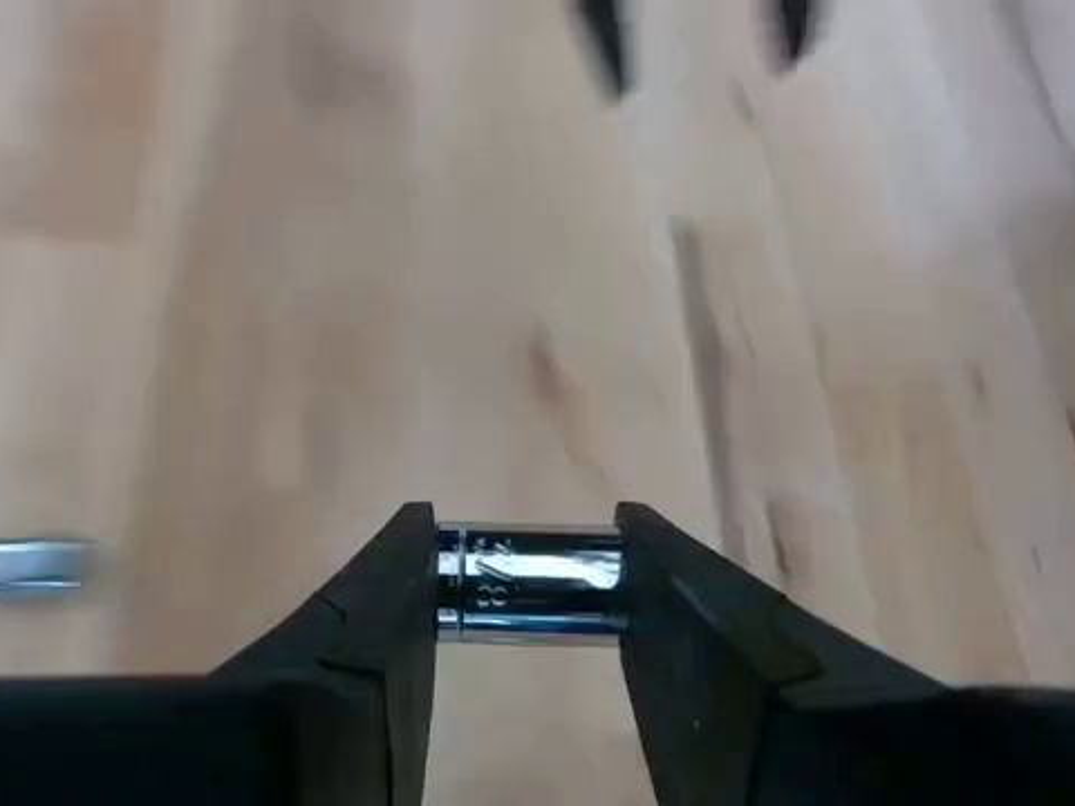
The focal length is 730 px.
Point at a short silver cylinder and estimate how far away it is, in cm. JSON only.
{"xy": [522, 587], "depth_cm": 9.1}
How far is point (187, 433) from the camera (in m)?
0.21
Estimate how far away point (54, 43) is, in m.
0.25
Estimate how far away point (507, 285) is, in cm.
23.7
